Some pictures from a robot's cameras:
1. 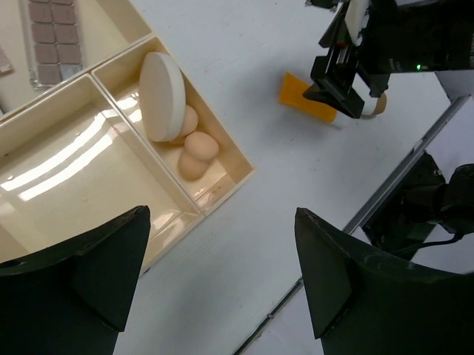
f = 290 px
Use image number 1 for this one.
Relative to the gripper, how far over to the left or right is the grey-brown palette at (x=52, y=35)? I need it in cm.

Left: 17.8 cm

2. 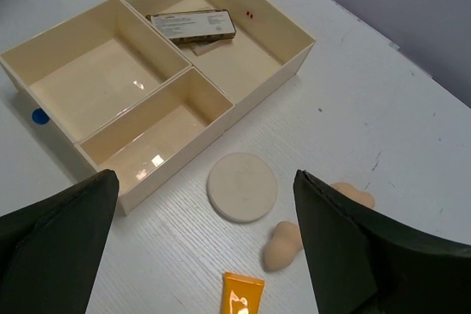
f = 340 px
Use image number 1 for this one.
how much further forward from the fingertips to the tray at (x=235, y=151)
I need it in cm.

13.9 cm

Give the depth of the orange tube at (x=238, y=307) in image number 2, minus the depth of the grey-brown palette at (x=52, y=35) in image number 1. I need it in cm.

6.3 cm

